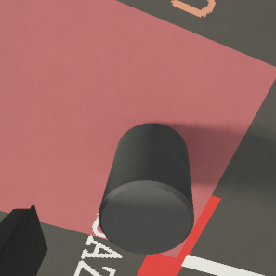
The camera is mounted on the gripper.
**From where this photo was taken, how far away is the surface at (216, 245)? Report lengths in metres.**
roughly 0.157 m

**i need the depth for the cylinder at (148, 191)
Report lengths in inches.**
roughly 3.7 in

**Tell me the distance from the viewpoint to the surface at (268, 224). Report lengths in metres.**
roughly 0.148 m

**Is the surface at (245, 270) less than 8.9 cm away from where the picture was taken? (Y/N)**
N

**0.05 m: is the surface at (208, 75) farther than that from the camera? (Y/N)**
Y

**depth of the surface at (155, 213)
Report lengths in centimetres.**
roughly 9.8 cm

